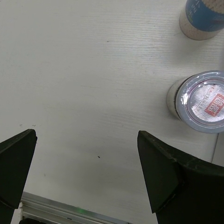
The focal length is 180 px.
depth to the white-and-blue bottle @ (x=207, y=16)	7.2 in.
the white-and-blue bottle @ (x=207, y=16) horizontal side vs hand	Right.
